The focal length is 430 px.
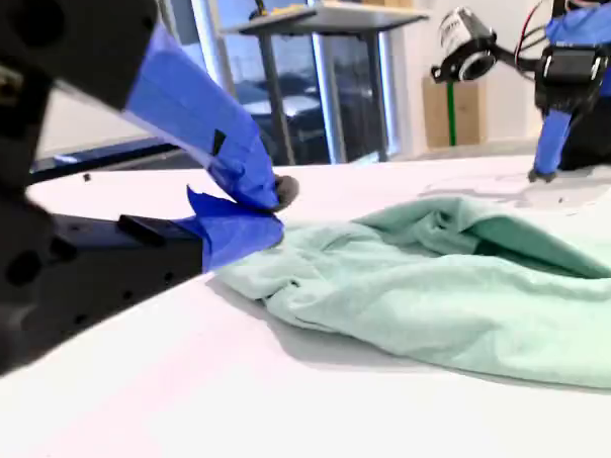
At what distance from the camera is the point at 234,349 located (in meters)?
0.209

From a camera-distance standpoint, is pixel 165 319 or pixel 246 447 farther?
pixel 165 319

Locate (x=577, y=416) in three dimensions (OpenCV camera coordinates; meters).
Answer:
(0.086, 0.065, 0.138)

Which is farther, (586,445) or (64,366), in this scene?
(64,366)

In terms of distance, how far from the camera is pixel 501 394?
15.2 cm

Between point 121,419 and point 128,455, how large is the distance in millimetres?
22

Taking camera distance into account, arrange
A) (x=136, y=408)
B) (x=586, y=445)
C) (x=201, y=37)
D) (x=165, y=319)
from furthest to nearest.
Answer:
(x=201, y=37) → (x=165, y=319) → (x=136, y=408) → (x=586, y=445)

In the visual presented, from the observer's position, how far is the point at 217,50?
2.296 m

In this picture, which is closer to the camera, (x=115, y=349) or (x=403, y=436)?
(x=403, y=436)

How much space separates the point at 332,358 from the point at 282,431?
4.3cm

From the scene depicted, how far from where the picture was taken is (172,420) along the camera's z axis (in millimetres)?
168

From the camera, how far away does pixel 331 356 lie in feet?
0.623

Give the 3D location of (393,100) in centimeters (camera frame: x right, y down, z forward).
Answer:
(58.9, -95.2, 289.9)

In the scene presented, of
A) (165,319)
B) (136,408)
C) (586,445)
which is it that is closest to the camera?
(586,445)

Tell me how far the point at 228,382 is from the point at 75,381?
73 millimetres

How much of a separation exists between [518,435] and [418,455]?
3.2cm

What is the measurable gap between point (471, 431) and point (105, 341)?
0.184 metres

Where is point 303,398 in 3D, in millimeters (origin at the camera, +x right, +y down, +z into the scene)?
(0, 70, 166)

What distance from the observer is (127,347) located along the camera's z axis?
22.7cm

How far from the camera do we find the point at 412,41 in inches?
108.39

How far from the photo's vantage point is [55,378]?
209 millimetres

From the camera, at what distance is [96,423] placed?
6.82 inches
